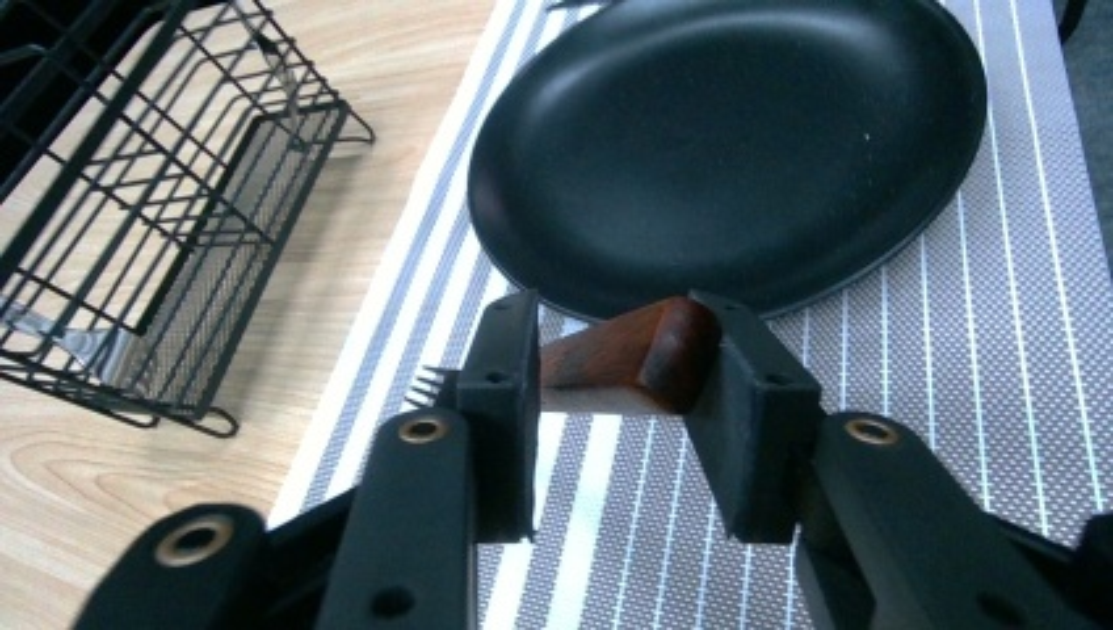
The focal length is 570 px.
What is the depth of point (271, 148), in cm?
39.3
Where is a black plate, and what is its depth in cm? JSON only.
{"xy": [728, 143], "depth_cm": 25.5}
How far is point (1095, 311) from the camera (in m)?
0.18
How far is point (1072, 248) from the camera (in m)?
0.19
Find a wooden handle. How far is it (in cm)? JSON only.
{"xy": [665, 347], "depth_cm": 8.9}
